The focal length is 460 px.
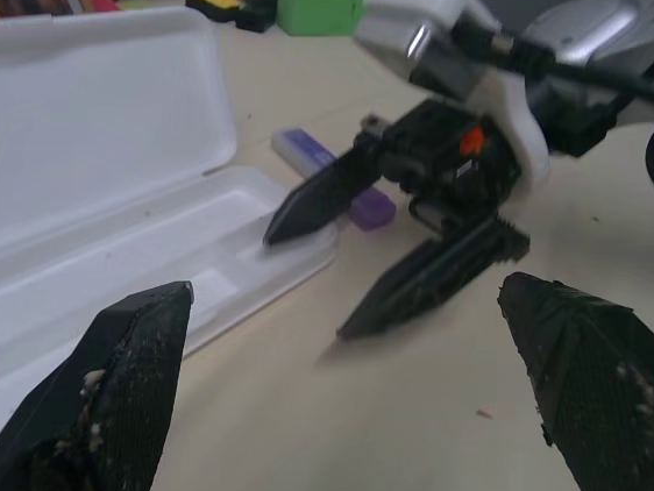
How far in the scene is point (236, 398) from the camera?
0.183 m

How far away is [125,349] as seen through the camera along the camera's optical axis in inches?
2.61

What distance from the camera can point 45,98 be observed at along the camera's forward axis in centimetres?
21.1

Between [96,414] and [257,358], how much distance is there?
0.470 feet

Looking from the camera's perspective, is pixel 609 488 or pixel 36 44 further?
pixel 36 44

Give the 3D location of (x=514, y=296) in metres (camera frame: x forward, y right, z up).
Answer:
(0.097, 0.039, -0.011)

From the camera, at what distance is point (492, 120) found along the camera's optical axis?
19.8 centimetres

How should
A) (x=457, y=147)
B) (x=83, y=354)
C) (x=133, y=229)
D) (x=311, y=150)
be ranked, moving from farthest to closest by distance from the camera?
(x=311, y=150) → (x=133, y=229) → (x=457, y=147) → (x=83, y=354)

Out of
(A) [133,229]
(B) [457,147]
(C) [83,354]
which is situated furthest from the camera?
(A) [133,229]

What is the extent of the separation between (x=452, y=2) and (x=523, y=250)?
0.365 ft

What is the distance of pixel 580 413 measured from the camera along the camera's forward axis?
7.5 cm

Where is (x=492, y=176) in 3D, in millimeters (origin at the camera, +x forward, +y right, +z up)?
(203, 71, 30)

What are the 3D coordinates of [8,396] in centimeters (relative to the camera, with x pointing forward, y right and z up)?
(16.7, -12.0, -5.7)

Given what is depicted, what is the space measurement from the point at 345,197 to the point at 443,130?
2.39 inches

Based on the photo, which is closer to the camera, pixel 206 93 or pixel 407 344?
pixel 407 344

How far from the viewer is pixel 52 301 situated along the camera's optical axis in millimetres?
205

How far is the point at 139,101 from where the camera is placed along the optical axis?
0.809 ft

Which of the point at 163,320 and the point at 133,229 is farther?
the point at 133,229

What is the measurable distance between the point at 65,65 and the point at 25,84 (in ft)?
0.068

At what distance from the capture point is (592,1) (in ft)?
0.726

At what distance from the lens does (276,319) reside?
216mm

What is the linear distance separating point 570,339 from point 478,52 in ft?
0.385
